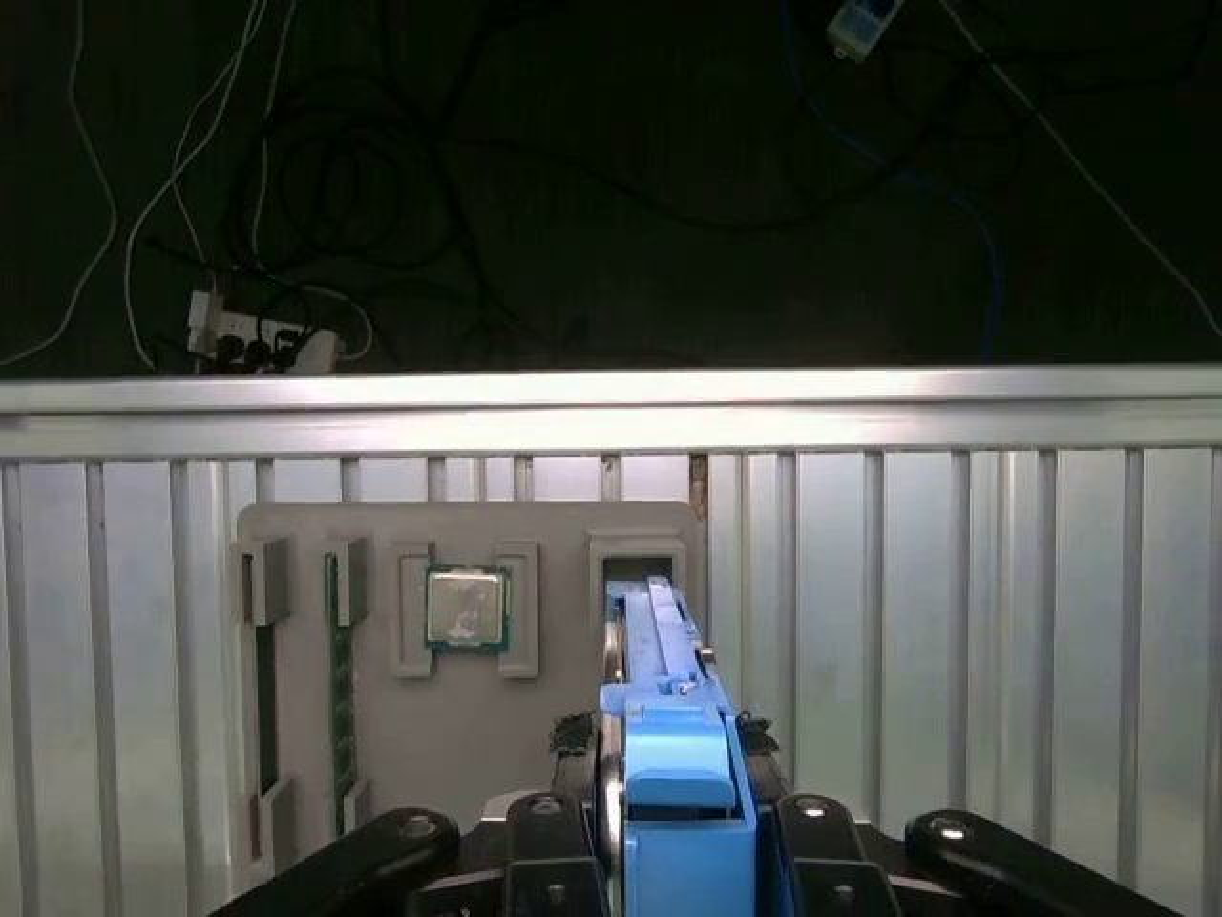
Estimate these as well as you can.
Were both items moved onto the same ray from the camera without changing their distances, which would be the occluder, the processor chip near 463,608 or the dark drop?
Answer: the processor chip
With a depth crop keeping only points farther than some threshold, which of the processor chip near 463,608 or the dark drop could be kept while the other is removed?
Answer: the dark drop
